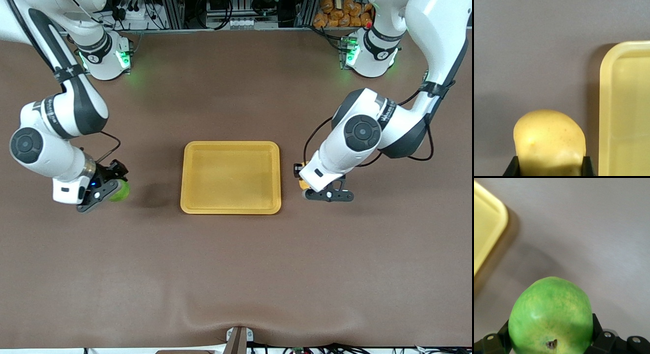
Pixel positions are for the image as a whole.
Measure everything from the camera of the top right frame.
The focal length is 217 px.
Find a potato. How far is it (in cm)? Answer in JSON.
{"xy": [549, 171], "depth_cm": 12.7}
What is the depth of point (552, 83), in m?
0.289
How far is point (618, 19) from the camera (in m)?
0.276
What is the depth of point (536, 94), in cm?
29.1
